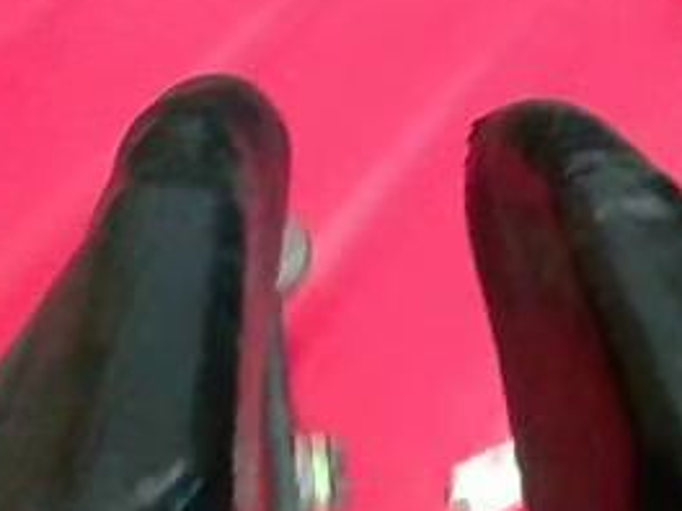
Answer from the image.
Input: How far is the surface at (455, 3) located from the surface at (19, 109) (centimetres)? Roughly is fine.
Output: about 11 cm
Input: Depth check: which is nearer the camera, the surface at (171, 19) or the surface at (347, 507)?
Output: the surface at (347, 507)
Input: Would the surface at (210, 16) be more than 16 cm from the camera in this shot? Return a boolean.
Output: true
